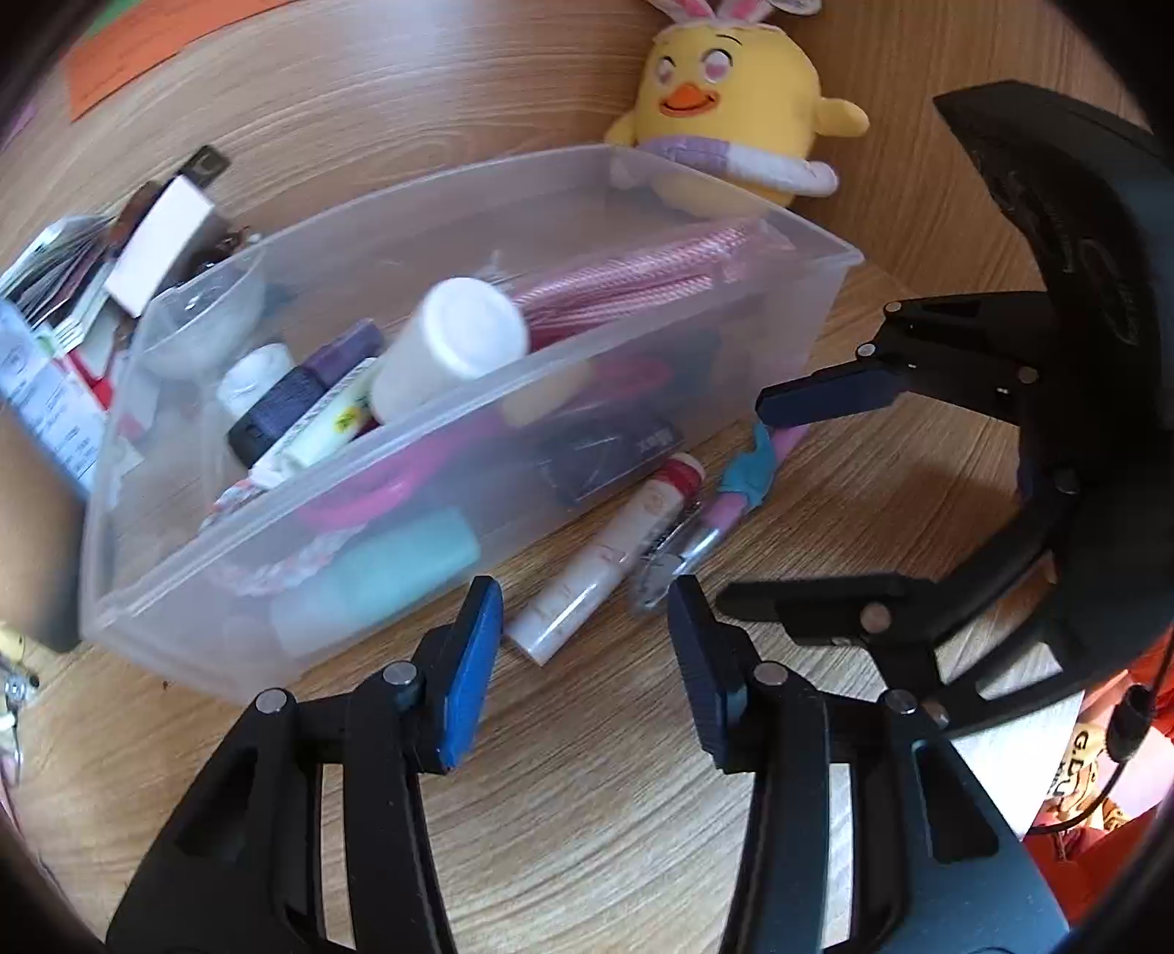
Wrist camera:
Taking the top-left corner as the origin, which would have the minimum y pixel coordinate, the white bottle at (569, 601) or the yellow chick plush?
the yellow chick plush
With one ping from a sonar on the camera, would it pick up the echo off the yellow chick plush before the one off the white bottle at (569, 601)?
no
Would a stick that only spans the distance from the camera to the yellow chick plush be long enough to touch the white bottle at (569, 601) from the camera?
yes
